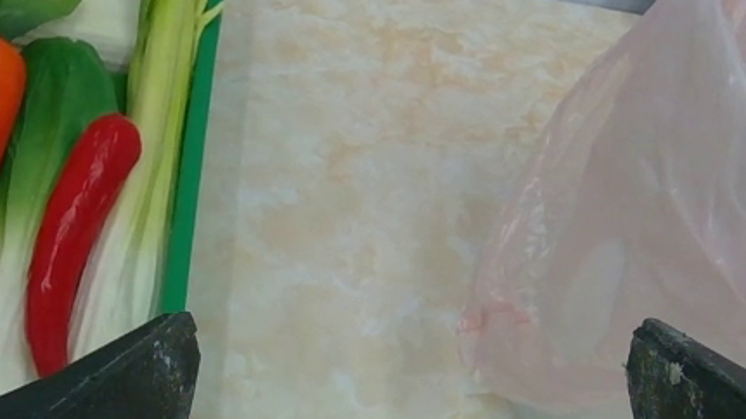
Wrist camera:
**Along the gripper's pointing direction, how far is the fingertip plane from the green tray @ (192, 120)? Tell me briefly.**
Looks like 268mm.

**Compute the lateral displacement of the green tray @ (192, 120) from the center of the fingertips. Tell me briefly.**
129mm left or so.

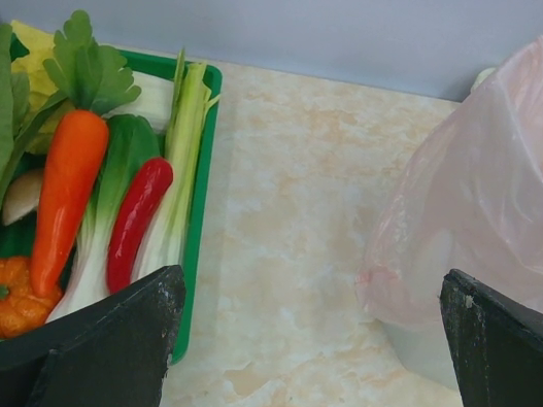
**Along the gripper's pointing direction, how far is the fingertip plane from the red chilli @ (134, 221)? Tell me briefly.**
Looks like 173mm.

**Compute the lateral displacement of the orange carrot @ (70, 197) from the center of the fingertips. Tell me briefly.**
204mm left or so.

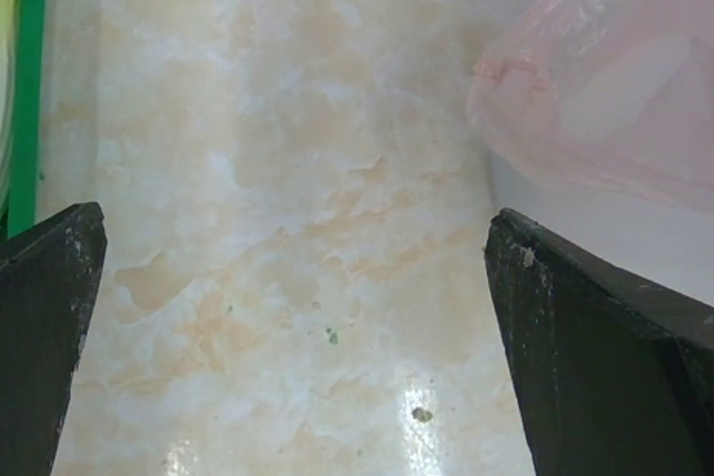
**Along the gripper's pointing direction, how far is the fingertip plane from the green tray @ (34, 48)? Tell me briefly.**
Looks like 168mm.

**Compute the lateral displacement of the green tray @ (34, 48) from the center of the fingertips. Tell me briefly.**
128mm left or so.

